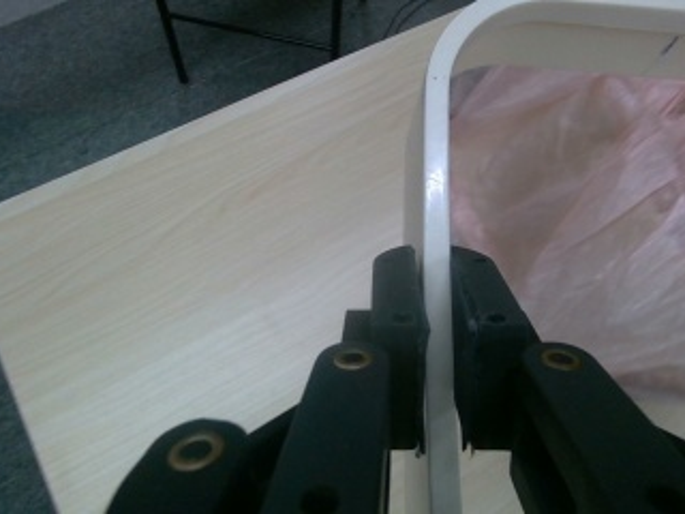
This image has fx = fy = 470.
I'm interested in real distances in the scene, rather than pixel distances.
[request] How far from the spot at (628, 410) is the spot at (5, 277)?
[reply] 54 centimeters
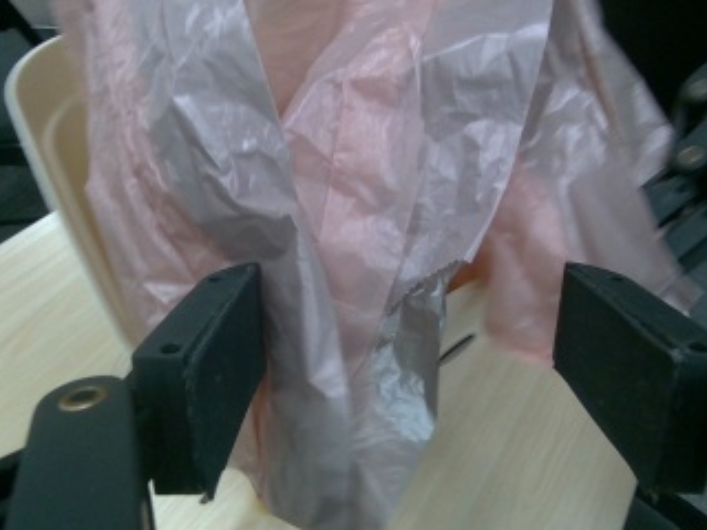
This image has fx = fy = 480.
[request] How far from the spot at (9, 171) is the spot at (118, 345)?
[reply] 126 centimeters
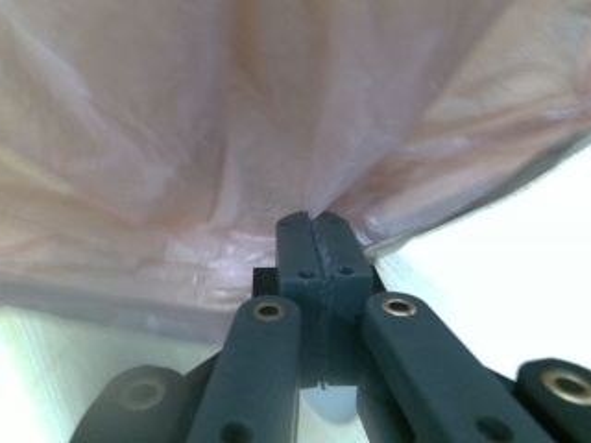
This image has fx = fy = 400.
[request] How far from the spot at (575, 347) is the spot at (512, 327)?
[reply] 4 centimeters
